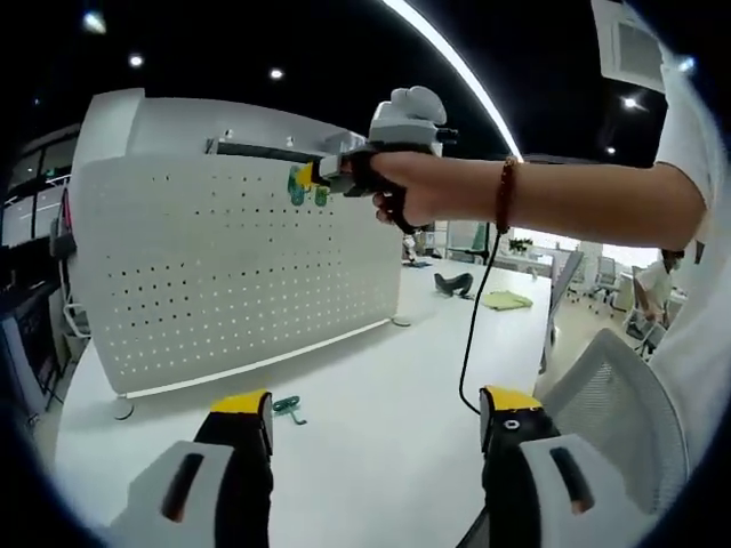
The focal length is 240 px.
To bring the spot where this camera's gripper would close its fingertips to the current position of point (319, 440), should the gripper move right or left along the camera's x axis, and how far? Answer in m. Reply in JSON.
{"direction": "left", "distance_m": 0.065}

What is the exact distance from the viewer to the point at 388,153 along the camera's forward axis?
20.6 cm

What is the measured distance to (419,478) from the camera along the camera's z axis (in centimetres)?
19.9

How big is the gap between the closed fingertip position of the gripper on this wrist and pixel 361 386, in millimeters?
285

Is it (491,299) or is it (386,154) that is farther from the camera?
(491,299)

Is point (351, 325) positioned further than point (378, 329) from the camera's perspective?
No

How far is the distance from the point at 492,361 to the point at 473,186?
1.406ft

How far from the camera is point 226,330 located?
1.143 ft

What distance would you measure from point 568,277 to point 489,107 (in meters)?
2.421

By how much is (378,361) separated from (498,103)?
3730 mm

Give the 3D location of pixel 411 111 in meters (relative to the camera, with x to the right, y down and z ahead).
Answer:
(0.039, -0.166, 0.194)

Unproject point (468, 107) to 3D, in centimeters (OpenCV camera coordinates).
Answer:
(147.6, -261.4, 277.3)

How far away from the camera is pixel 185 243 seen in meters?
0.276

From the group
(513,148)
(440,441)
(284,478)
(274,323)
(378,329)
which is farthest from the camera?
(513,148)

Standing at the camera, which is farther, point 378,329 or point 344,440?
point 378,329

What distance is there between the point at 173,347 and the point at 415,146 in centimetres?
43.5

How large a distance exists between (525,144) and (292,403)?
512.7 cm

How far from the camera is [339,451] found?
0.240 m

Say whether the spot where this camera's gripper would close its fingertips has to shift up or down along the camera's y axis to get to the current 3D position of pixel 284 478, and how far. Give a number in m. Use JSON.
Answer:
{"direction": "down", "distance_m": 0.169}

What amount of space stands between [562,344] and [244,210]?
2.813 meters

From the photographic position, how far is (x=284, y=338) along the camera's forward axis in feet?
1.438

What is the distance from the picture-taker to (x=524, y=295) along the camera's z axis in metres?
0.997

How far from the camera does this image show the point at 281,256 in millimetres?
404

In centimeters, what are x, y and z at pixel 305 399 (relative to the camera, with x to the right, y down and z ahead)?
(-10.3, 18.5, 33.4)

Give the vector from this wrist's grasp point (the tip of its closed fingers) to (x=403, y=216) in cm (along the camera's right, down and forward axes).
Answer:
(3.4, -11.3, 10.6)

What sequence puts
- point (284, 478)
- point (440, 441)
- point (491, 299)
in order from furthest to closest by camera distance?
point (491, 299) > point (440, 441) > point (284, 478)

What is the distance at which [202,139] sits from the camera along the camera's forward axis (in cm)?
180.8
